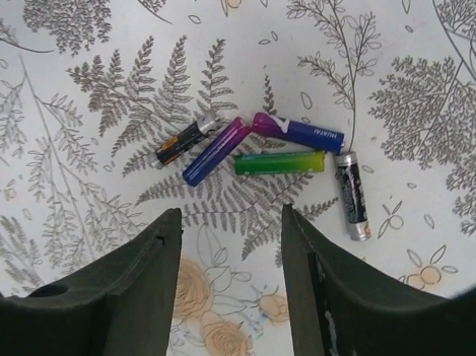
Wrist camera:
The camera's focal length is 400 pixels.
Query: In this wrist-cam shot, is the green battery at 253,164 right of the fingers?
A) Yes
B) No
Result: A)
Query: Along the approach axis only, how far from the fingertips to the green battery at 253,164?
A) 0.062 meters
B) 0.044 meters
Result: B)
